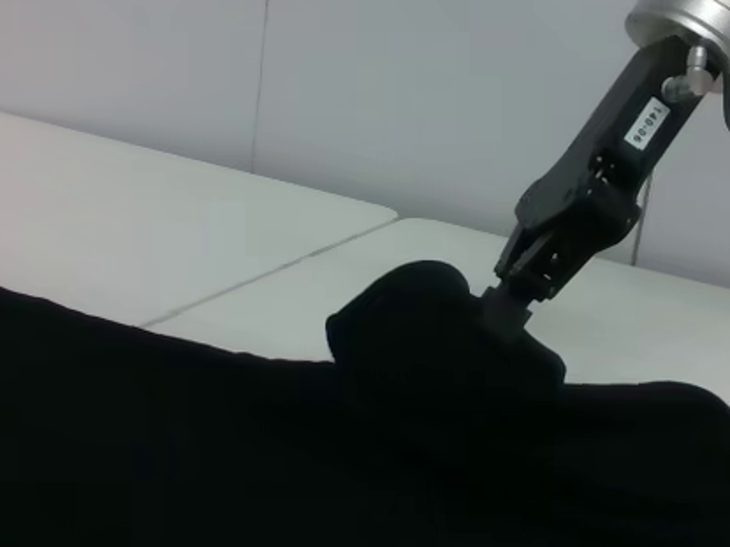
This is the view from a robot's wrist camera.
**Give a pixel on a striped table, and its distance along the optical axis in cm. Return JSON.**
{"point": null, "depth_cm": null}

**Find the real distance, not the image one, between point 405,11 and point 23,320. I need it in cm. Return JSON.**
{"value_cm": 46.6}

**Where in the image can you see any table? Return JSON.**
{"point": [57, 175]}

